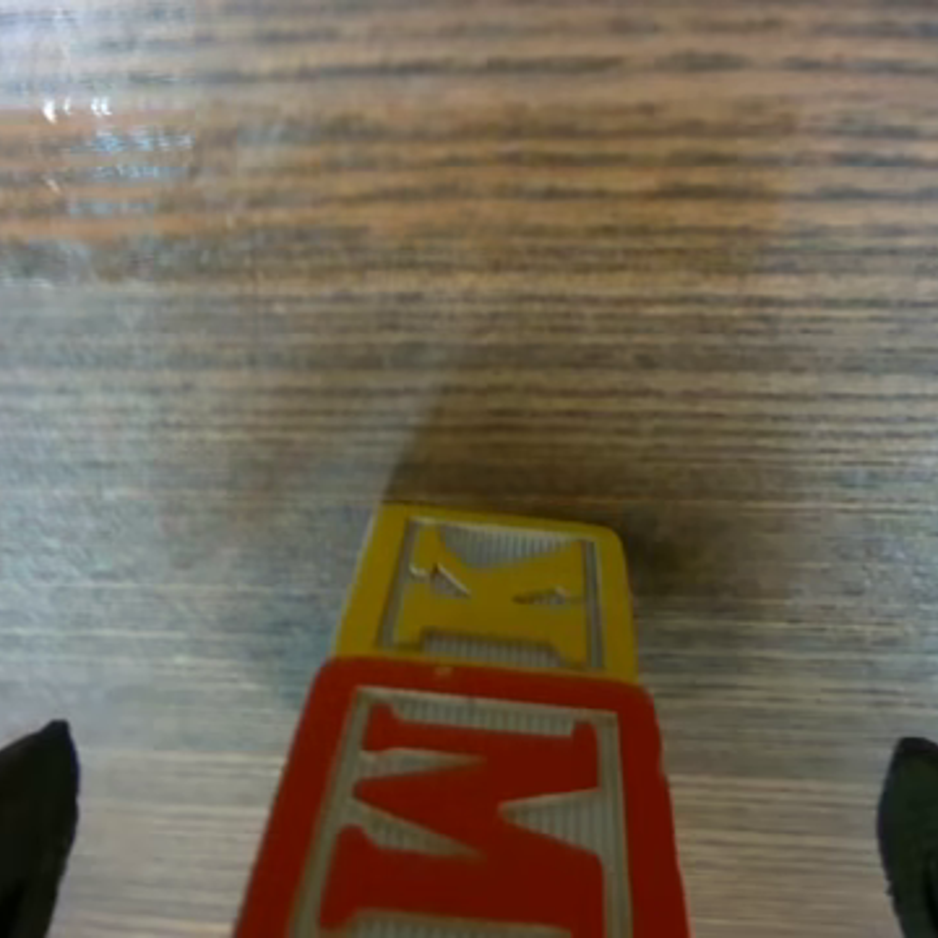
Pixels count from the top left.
Please report the distance between the lens and the red-faced cube located at (472, 822).
approx. 6.3cm
